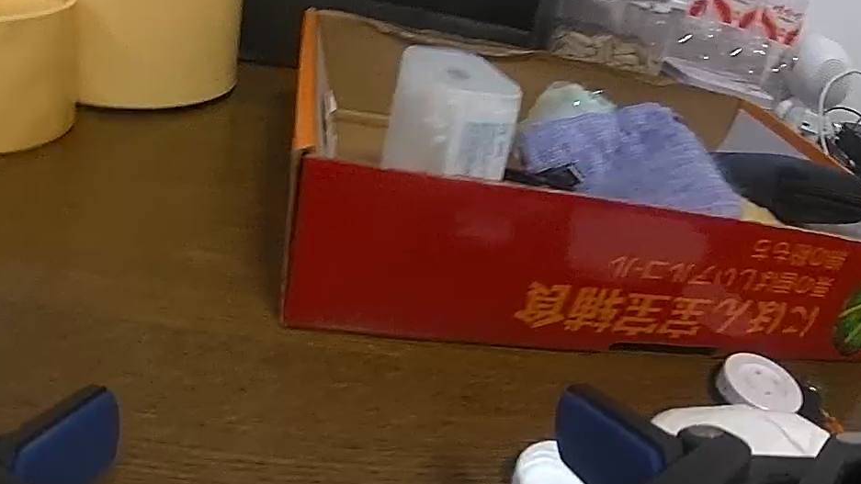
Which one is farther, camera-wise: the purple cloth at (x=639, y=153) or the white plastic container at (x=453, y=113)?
The purple cloth
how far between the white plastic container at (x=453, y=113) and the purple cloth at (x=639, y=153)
5 in
